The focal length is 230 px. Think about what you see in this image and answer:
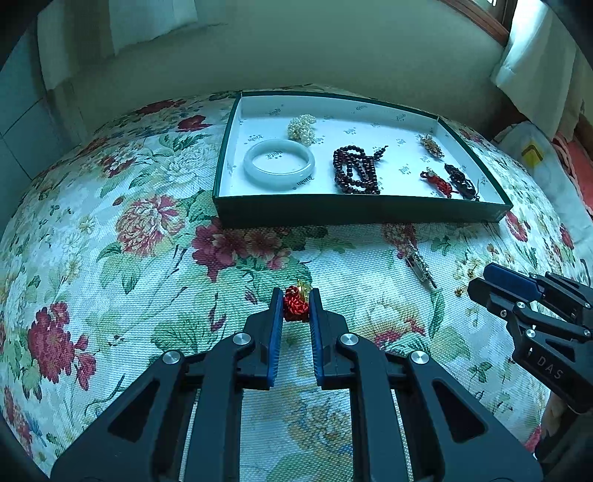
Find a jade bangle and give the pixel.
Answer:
(278, 169)

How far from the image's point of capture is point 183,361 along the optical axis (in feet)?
0.208

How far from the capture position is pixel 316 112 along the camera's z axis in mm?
291

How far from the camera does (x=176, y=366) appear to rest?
0.060 m

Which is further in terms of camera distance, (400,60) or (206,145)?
(400,60)

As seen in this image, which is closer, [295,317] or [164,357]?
[164,357]

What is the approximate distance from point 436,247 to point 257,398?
0.187m

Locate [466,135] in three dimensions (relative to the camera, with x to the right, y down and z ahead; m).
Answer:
(0.441, -0.270, 0.423)

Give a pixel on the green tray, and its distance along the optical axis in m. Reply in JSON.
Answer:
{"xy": [355, 214], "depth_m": 0.173}

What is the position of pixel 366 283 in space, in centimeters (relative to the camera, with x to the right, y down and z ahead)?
(5.0, 3.1, 15.7)

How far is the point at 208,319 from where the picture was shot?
0.433 ft

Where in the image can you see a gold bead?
(302, 289)

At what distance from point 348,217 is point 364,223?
19 millimetres

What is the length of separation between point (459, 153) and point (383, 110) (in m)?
0.138

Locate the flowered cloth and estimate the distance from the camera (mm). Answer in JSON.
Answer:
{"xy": [111, 241], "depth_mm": 154}

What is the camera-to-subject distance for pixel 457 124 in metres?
0.456

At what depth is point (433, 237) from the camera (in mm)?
187

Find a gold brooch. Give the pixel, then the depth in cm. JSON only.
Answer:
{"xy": [431, 145], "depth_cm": 26.9}

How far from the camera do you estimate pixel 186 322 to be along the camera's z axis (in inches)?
5.08

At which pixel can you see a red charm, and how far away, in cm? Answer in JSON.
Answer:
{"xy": [437, 182], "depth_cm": 22.2}

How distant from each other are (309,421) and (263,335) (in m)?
0.073

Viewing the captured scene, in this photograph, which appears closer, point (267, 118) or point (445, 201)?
point (445, 201)

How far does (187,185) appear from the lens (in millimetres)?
197
